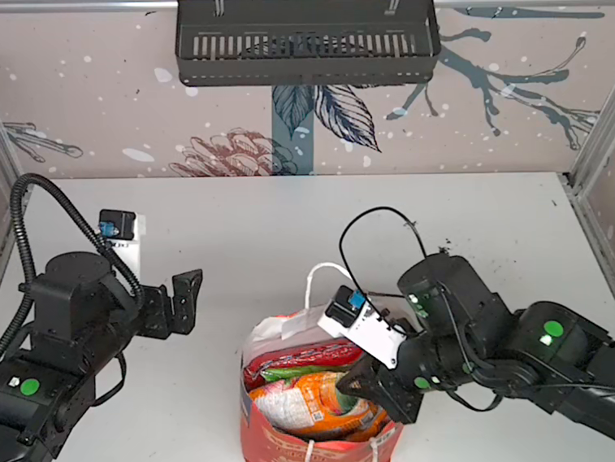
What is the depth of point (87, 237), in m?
0.608
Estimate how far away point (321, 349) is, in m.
0.760
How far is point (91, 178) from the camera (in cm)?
125.4
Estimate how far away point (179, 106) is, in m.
1.148
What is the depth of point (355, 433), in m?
0.737
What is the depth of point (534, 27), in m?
1.030
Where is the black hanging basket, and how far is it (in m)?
(282, 42), 1.077 m
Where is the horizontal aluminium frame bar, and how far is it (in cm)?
(313, 6), 93.2 cm
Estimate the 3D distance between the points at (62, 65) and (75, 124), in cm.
13.4
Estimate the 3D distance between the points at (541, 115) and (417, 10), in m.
0.391
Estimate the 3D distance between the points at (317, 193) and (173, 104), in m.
0.338
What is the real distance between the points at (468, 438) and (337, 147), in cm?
61.1
